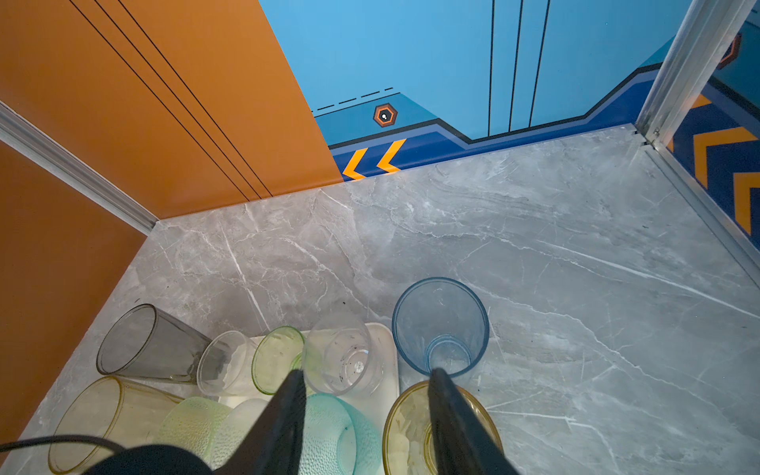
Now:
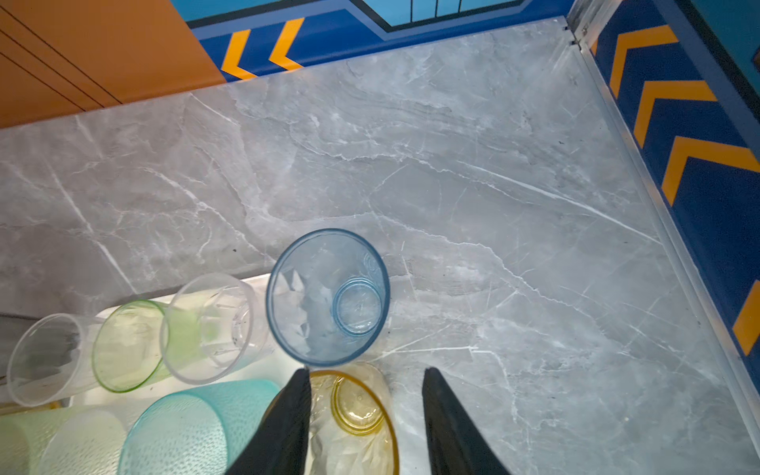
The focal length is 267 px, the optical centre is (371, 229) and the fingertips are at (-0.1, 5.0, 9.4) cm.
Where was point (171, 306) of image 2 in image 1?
[308, 337]
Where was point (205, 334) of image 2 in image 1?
[325, 365]
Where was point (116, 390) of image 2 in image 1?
[266, 392]
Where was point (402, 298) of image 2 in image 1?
[491, 358]
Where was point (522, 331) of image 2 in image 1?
[627, 409]
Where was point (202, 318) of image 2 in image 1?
[324, 352]
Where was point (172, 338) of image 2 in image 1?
[307, 361]
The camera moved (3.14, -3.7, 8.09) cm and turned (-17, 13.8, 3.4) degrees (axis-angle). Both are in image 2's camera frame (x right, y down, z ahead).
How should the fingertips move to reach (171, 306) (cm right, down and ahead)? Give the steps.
Match in image 1: (308, 337)
Lens distortion: small
With the camera's turn undone = (308, 337) rotated by (17, -13.8, -3.4) degrees = (247, 263)
Parallax in x = 247 - 171 = 76 px
Pixels from centre = 247 - 371 = -124 px
Depth = (focal length * move right - pixels from centre * move ahead) / parallax = (267 * 3.14 - (-124) * 8.09) / 76 = (838.38 - (-1003.16)) / 76 = 1841.54 / 76 = 24.2 cm
Right of the camera: about -18.1 cm
Down from the camera: about 6.6 cm
Offset = (right, down, depth) - fingertips = (-18.1, 6.6, 24.2) - (-0.1, 5.0, 9.4) = (-18.0, 1.6, 14.8) cm
If I closed now, would that point be between the fingertips? no
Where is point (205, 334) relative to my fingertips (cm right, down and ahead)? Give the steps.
Match in image 1: (325, 365)
Lens distortion: small
With the camera's turn undone = (325, 365) rotated by (17, -13.8, -3.4) degrees = (269, 286)
Parallax in x = 269 - 205 = 64 px
Pixels from centre = 269 - 371 = -102 px
Depth = (focal length * move right - pixels from centre * move ahead) / parallax = (267 * 3.14 - (-102) * 8.09) / 64 = (838.38 - (-825.18)) / 64 = 1663.56 / 64 = 26.0 cm
Right of the camera: about -16.1 cm
Down from the camera: about 9.5 cm
Offset = (right, down, depth) - fingertips = (-16.1, 9.5, 26.0) - (-0.1, 5.0, 9.4) = (-16.0, 4.5, 16.6) cm
If I closed now, would that point be between the fingertips? no
